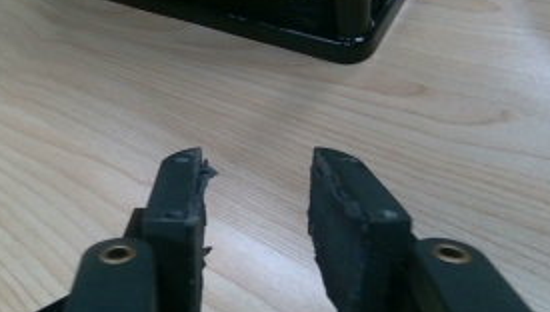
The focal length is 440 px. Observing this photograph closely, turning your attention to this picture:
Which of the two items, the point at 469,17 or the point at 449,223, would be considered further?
the point at 469,17

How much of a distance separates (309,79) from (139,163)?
0.09 metres

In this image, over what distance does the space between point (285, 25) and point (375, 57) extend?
0.05 meters

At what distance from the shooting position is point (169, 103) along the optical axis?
21.9 centimetres

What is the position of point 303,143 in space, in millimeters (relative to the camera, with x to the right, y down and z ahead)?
(12, -6, 194)

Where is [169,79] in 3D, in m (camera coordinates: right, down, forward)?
(-0.057, -0.041, 0.228)

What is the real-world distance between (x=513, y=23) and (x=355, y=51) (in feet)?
0.23

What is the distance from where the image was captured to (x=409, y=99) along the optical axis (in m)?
0.20

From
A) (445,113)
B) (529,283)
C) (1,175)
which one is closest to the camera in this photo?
(529,283)

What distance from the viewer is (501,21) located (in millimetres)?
213

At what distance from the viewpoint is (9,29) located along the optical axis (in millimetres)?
278

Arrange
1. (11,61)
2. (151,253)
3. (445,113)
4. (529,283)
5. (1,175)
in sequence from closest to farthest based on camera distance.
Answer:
1. (151,253)
2. (529,283)
3. (445,113)
4. (1,175)
5. (11,61)

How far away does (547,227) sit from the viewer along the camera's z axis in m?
0.16

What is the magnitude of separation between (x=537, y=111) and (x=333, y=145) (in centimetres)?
8.0

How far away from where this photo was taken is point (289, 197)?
181 millimetres

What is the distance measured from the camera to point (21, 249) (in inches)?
7.38

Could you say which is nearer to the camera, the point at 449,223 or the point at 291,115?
the point at 449,223

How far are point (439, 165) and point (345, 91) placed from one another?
5.3 centimetres

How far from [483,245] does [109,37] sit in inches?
8.75

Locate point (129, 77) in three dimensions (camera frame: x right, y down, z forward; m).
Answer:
(-0.081, -0.044, 0.234)

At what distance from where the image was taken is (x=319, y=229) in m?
0.10

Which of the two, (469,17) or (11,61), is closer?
(469,17)

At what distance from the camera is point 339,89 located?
20.7 centimetres
